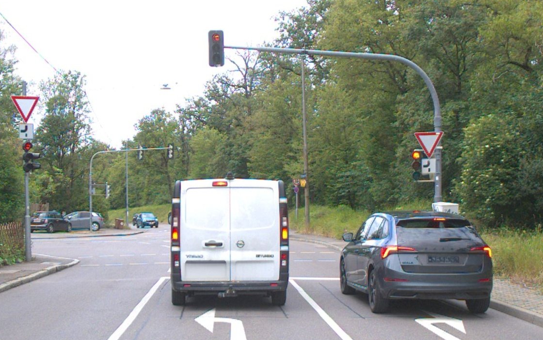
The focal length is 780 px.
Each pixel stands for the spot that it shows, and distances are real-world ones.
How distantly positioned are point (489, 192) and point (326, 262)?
7199 millimetres

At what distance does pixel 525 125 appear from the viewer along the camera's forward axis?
26.6 meters

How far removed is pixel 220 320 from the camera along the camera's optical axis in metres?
10.6

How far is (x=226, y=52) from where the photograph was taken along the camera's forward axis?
22927mm

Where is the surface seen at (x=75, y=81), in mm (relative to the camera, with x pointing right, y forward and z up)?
(-18339, 73145, 7865)

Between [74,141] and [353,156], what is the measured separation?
107ft

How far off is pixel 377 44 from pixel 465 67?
24.3ft

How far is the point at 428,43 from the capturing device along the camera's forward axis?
101 ft

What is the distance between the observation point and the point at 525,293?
523 inches

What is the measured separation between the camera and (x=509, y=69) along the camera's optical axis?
1215 inches

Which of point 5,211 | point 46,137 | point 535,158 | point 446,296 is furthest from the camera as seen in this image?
point 46,137

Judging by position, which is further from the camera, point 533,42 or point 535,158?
point 533,42

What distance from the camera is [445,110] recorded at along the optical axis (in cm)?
3033

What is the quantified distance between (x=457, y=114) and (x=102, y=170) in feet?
165

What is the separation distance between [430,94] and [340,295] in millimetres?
18960

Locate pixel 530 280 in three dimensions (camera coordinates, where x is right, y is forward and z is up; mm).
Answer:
(4929, 15082, -2002)

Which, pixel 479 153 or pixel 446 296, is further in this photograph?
pixel 479 153

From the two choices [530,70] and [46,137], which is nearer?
[530,70]

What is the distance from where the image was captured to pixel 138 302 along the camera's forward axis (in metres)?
12.6

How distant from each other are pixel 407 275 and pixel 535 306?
2.04 m

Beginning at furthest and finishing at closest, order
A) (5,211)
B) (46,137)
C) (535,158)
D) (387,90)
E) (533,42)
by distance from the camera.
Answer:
(46,137) → (387,90) → (533,42) → (535,158) → (5,211)

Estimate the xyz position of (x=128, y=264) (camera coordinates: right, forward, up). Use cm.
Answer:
(-404, 2189, -256)

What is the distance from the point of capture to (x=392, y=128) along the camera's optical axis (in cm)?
3989
